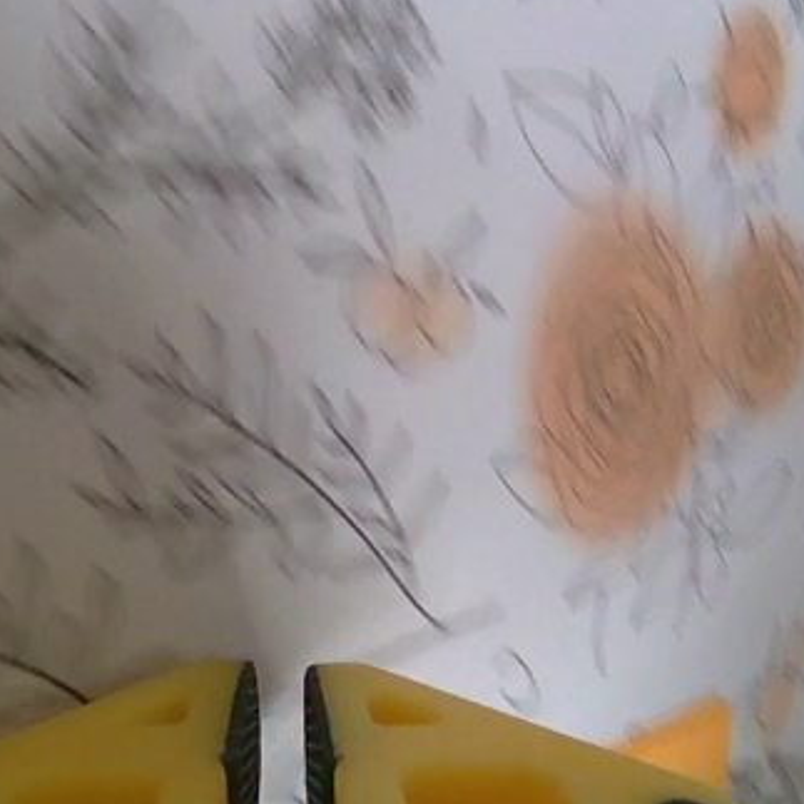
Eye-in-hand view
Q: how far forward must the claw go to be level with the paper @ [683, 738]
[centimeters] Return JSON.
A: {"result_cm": 4.0}
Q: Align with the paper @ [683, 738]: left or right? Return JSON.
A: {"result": "right"}
